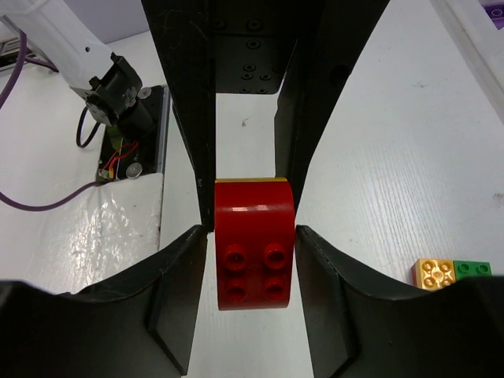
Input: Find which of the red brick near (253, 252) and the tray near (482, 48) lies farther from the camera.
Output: tray
